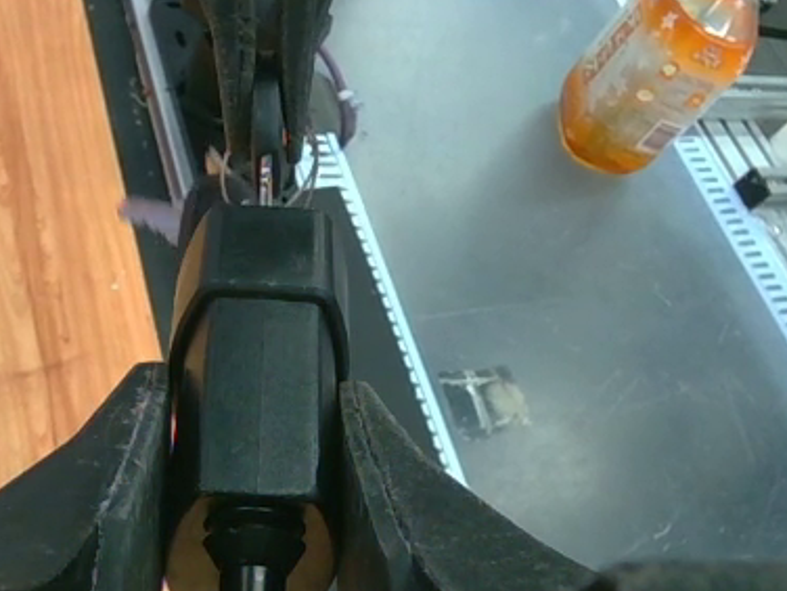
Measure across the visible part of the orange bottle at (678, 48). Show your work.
Actual size: about 9.4 cm
Edge pixels: (630, 0), (720, 90)
Apparent size = sqrt((720 - 630)^2 + (90 - 0)^2) = 127 px
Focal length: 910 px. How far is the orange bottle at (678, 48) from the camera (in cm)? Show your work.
Depth = focal length * actual size / apparent size = 910 * 9.4 / 127 = 67.4 cm
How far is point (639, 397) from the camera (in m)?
0.62
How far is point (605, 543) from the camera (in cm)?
55.3
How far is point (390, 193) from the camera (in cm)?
65.2
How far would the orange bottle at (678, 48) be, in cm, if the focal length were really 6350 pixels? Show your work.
Depth = focal length * actual size / apparent size = 6350 * 9.4 / 127 = 470.0 cm
